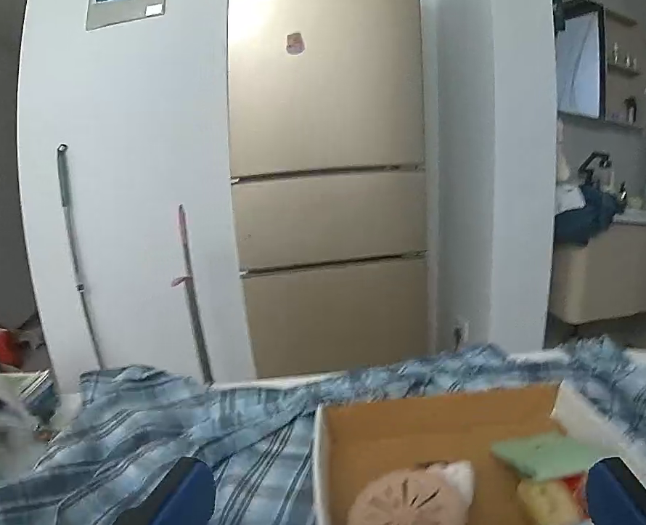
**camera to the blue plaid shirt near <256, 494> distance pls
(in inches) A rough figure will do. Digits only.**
13

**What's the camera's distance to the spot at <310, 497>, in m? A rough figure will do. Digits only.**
0.32

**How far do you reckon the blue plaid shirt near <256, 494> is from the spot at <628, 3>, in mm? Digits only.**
2580

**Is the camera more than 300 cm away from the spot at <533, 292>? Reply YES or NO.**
NO

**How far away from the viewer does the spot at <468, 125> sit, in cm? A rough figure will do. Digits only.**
146

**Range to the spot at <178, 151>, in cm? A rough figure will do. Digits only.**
157

